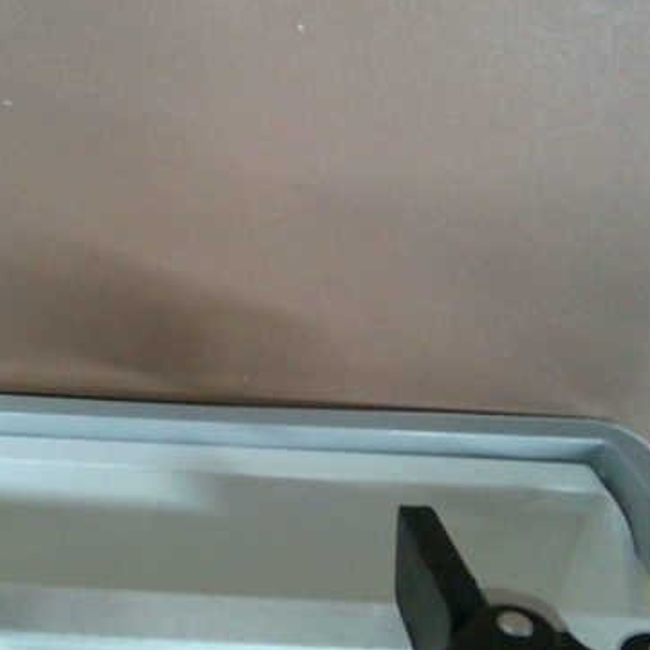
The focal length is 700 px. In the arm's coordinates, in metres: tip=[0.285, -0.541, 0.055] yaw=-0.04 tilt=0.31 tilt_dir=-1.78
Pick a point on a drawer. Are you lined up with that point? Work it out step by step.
Drawer: pixel (194, 472)
Going straight down, the gripper lands at: (191, 543)
Offset right in the picture ≈ -0.004 m
Offset up in the picture ≈ -0.010 m, after correcting for the viewing angle (in raw pixels, the point is above the landing spot)
Picture right, in the arm's axes = (cos(yaw), sin(yaw)) = (cos(-0.04), sin(-0.04)) = (0.999, -0.040)
Picture up, in the arm's axes = (-sin(yaw), cos(yaw)) = (0.040, 0.999)
Move = offset right · picture right + offset up · picture up = -0.004 · (0.999, -0.040) + (-0.010) · (0.040, 0.999) = (-0.004, -0.010) m
Goal = tip + move = (0.285, -0.541) + (-0.004, -0.010) = (0.281, -0.551) m
Distance to move = √((-0.004)² + (-0.010)²) = 0.011 m
Lined up (within 0.02 m)? 0.011 < 0.02, so yes
